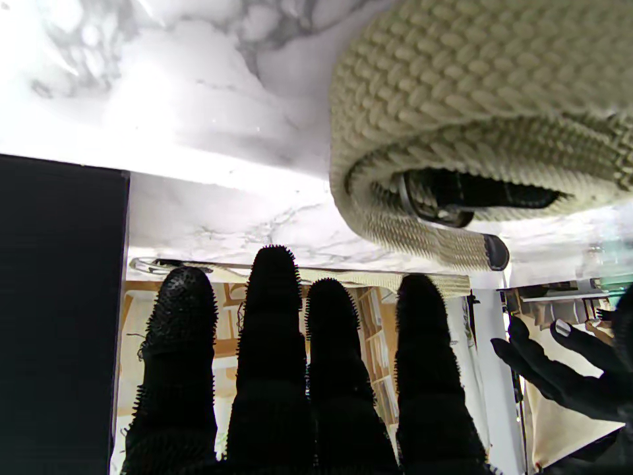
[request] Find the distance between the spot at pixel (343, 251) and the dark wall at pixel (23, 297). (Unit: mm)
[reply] roughly 260 mm
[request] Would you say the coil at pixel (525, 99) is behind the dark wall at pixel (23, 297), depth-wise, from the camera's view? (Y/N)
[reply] N
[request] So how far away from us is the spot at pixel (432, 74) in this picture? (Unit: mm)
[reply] roughly 77 mm
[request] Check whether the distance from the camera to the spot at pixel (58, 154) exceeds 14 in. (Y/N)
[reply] N
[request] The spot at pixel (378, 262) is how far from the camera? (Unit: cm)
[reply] roughly 43.6 cm
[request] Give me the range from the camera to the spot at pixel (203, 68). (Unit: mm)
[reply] roughly 102 mm
